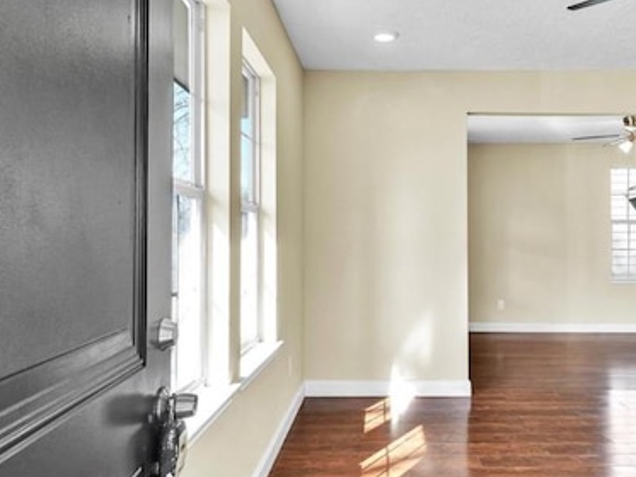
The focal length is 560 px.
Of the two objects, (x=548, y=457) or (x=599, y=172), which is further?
(x=599, y=172)

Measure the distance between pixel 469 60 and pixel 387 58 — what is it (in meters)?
0.61

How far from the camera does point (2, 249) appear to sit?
0.54 m

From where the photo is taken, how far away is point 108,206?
75cm

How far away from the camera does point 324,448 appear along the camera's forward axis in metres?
3.31

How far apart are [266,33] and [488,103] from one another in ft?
6.59

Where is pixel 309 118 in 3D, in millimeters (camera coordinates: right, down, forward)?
(-57, -959, 4527)

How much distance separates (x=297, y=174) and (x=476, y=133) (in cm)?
345

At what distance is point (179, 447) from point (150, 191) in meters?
0.41

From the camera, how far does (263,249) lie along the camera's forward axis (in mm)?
3441

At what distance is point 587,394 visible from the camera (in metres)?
4.33

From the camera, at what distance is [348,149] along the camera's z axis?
14.8ft

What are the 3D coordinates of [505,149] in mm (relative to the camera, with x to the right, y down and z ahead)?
(2574, -1226, 7503)

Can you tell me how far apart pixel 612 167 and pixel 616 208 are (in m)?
0.56

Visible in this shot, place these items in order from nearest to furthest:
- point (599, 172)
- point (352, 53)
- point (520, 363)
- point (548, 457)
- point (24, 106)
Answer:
point (24, 106) → point (548, 457) → point (352, 53) → point (520, 363) → point (599, 172)

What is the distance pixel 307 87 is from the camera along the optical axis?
4532mm

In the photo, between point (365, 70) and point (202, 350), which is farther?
point (365, 70)

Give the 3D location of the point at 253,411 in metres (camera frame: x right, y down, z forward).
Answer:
(-0.30, 0.83, 2.72)

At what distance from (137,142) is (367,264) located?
12.2 feet

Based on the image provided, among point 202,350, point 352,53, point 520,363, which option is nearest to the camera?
point 202,350

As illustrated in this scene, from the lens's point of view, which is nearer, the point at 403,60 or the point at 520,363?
the point at 403,60

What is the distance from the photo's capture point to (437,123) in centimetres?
441

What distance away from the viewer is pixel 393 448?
10.8ft
